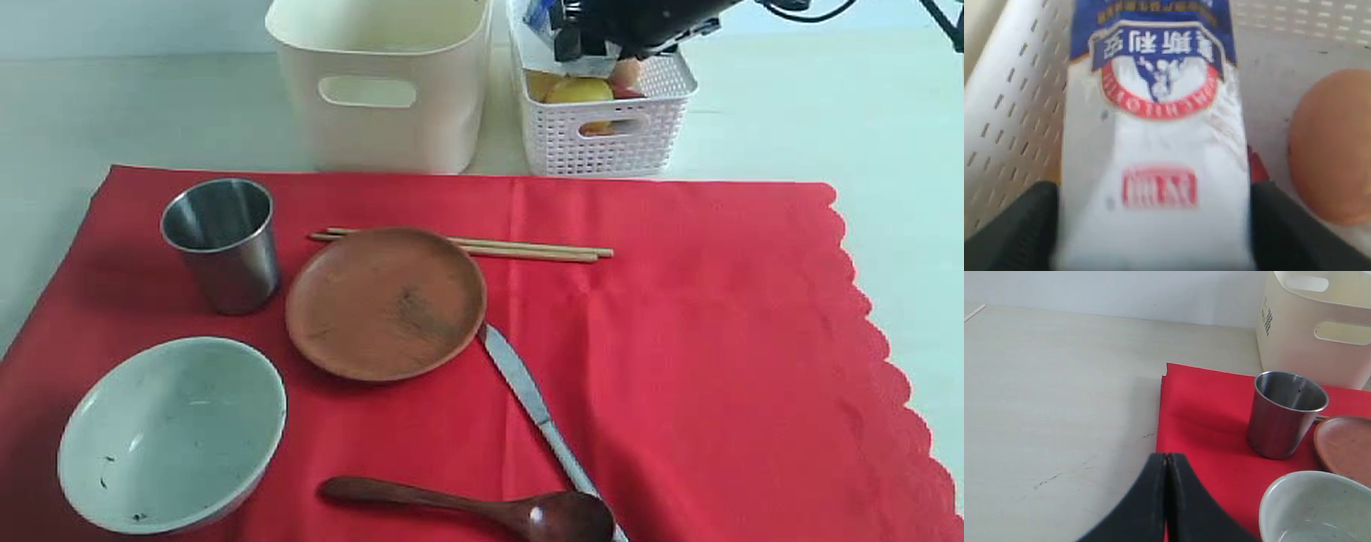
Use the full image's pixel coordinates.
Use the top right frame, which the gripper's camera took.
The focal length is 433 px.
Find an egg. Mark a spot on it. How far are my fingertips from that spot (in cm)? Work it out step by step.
Where the fingertips would meet: pixel (1156, 214), depth ≈ 12.0 cm
Egg: pixel (1351, 145), depth ≈ 14.7 cm
Ahead = object depth - fingertip depth = 14.7 - 12.0 = 2.7 cm
Right of the fingertips ≈ 6.6 cm
Down from the fingertips ≈ -1.6 cm
Straight-line distance = sqrt(ahead^2 + right^2 + down^2) = sqrt(2.7^2 + 6.6^2 + (-1.6)^2) = 7.3 cm
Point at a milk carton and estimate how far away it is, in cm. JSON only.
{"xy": [1153, 101], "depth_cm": 10.6}
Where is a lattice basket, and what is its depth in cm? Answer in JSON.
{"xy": [1003, 127], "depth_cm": 14.9}
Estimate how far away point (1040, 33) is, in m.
0.157
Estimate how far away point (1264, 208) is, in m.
0.104
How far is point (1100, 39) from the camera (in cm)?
11.3
